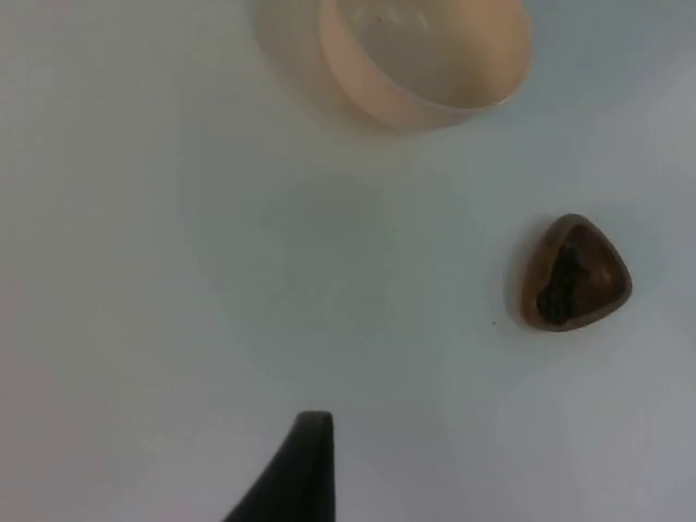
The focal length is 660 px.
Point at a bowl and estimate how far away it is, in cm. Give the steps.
Position in the image: (424, 64)
Edges: (328, 64), (530, 64)
Size in pixels = 530 − 328 = 202 px
Physical size ≈ 13.4 cm
Depth = focal length × physical size / size in pixels = 660 × 13.4 / 202 = 43.8 cm
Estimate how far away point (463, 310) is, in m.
0.439
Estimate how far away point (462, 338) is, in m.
0.431
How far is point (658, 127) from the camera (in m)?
0.593
